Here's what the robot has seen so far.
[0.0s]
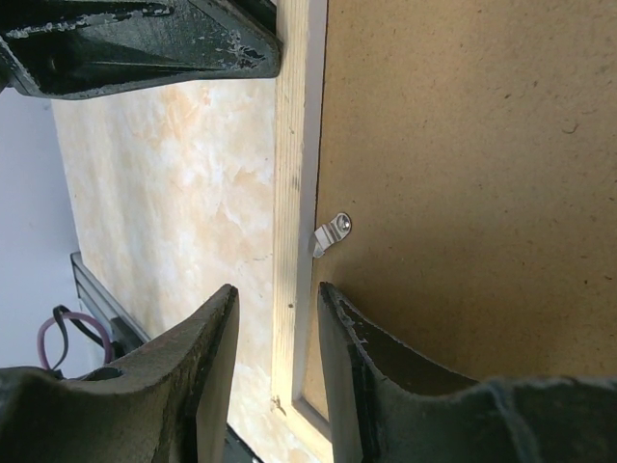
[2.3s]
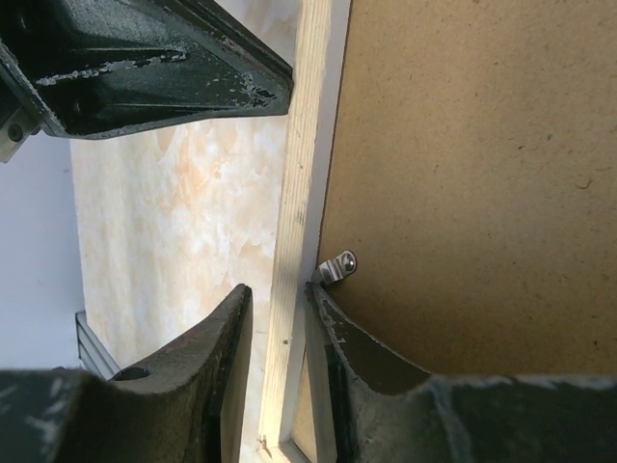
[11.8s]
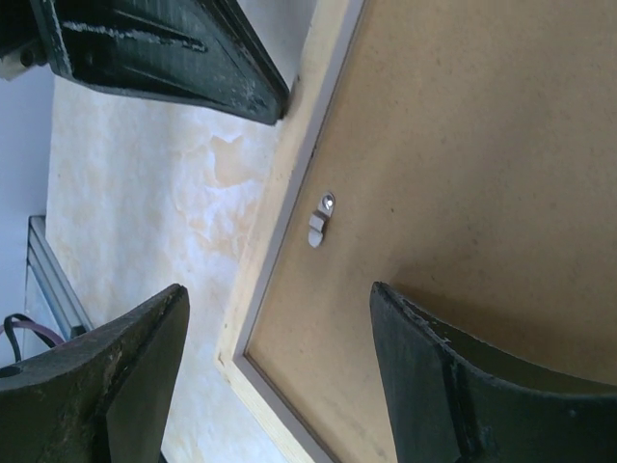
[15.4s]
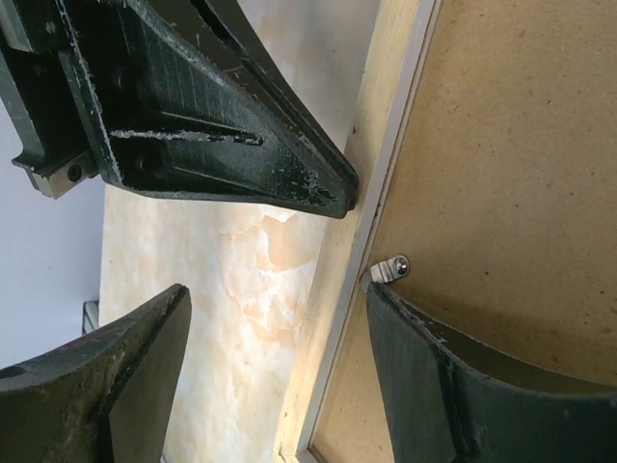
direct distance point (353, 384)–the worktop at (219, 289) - 13.0 centimeters
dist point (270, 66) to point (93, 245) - 48.4 centimeters
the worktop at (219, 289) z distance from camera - 26.5 centimeters
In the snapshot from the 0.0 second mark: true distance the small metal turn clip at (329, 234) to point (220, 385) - 6.1 centimeters
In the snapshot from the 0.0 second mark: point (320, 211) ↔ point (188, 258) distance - 16.3 centimeters
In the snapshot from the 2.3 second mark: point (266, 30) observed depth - 17.6 centimeters
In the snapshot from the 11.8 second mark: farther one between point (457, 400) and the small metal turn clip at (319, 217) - The small metal turn clip at (319, 217)
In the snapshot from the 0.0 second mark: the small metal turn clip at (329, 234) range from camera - 14.1 centimeters
